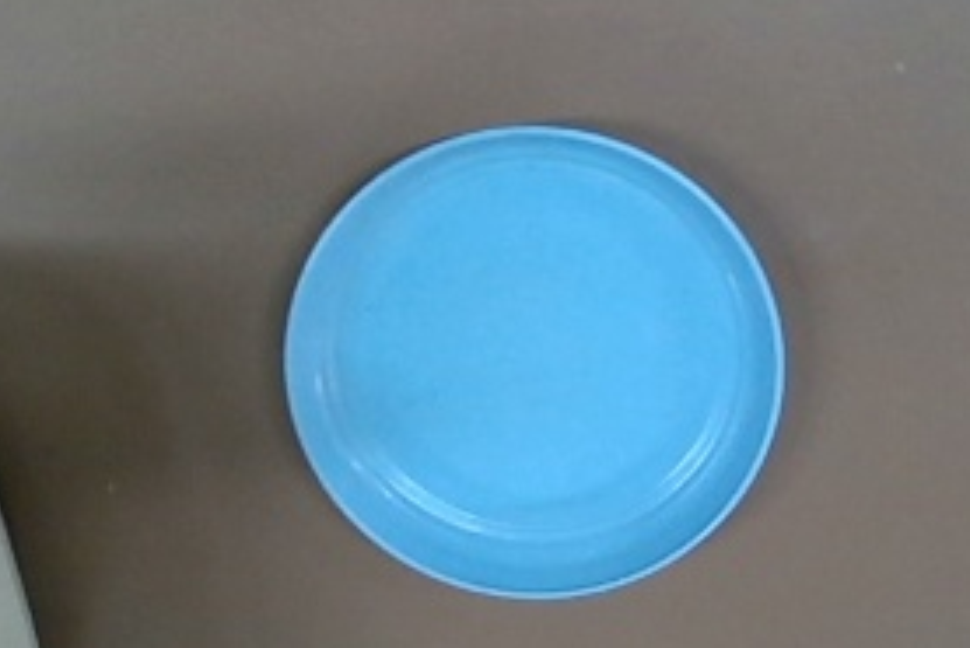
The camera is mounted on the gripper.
How far does the blue plate near <537, 334> lie from the point of view of this shot?
1) 115.7 centimetres
2) 26.7 centimetres
3) 55.6 centimetres
Answer:
3)
Tell me if the blue plate near <537, 334> is wider than 10 centimetres.
1) Yes
2) No
Answer:
1)
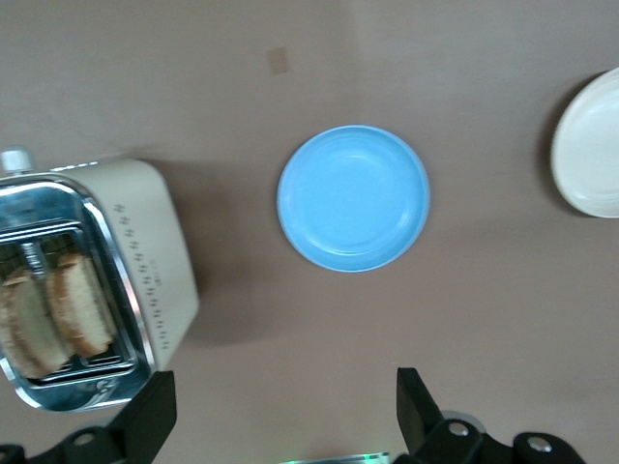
How far does the blue plate near <353, 192> lie from the point of view of this shot?
1) 99.0 centimetres
2) 51.2 centimetres
Answer:
2)
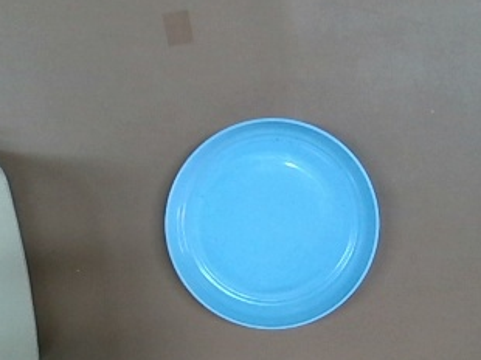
How far does the blue plate near <272, 222> lie from the point of view of this shot?
1) 94.0 centimetres
2) 57.6 centimetres
3) 35.3 centimetres
4) 21.6 centimetres
Answer:
2)
